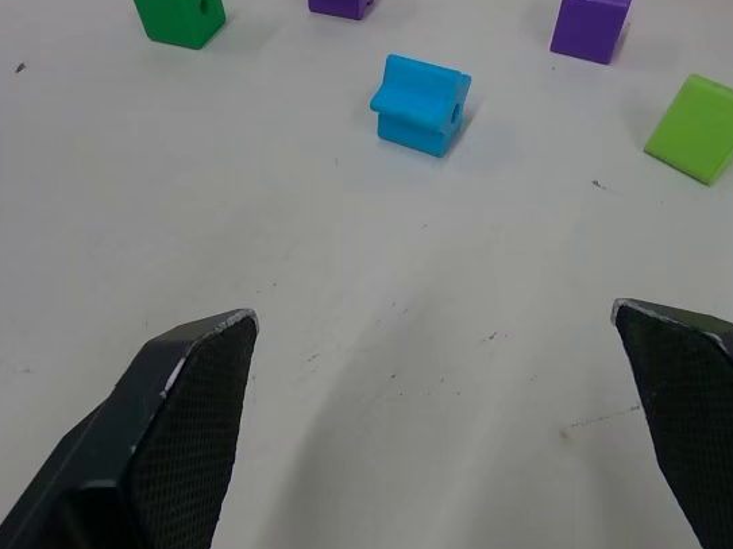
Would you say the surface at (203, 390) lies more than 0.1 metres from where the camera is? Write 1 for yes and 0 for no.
0
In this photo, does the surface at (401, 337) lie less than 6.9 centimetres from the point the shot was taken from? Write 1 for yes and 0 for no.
0
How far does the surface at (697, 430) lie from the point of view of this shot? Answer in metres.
0.074 metres
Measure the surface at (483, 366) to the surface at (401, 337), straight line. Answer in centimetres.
2.6 centimetres
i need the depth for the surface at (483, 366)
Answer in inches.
6.2 inches
